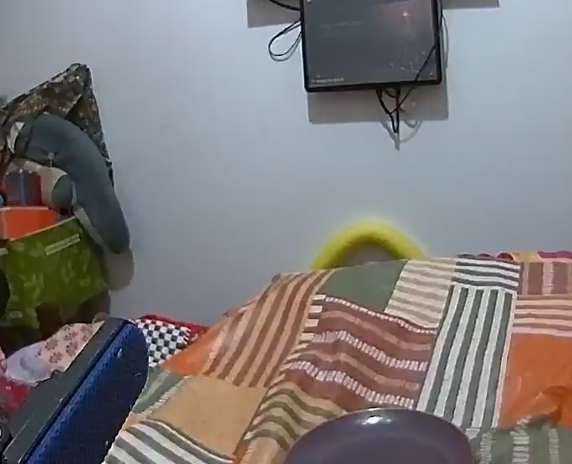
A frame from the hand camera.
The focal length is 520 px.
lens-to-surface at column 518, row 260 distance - 83.7 cm.
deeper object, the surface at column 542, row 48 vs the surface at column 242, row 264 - The surface at column 242, row 264.
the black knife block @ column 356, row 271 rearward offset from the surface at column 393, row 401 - Not visible.
